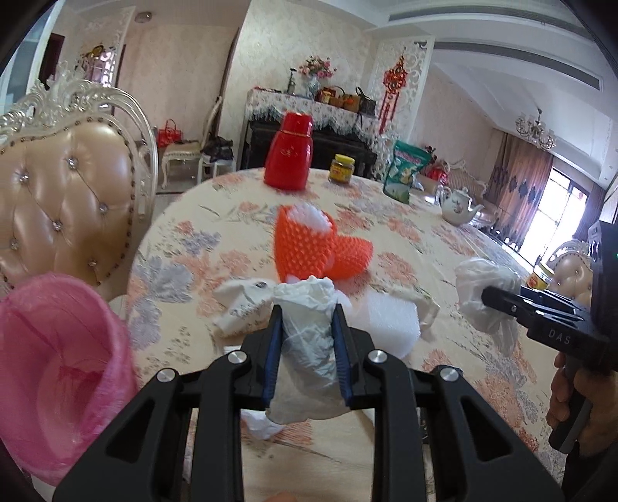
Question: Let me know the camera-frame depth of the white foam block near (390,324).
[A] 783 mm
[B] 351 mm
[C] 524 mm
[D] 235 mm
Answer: D

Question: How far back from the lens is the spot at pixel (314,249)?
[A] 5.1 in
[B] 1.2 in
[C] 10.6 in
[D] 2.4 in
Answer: C

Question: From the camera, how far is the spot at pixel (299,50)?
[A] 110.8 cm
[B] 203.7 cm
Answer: B

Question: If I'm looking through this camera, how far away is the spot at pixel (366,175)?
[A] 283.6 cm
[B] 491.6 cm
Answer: A

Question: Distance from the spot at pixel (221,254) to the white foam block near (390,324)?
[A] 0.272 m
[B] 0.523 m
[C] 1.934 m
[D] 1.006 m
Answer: A

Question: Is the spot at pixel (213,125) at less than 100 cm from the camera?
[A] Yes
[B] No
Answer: B

